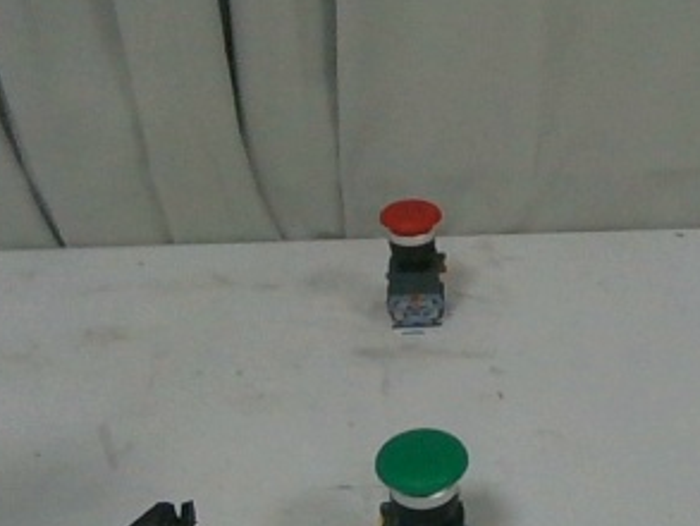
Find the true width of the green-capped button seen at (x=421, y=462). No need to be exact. About 4 centimetres, judging by the image.
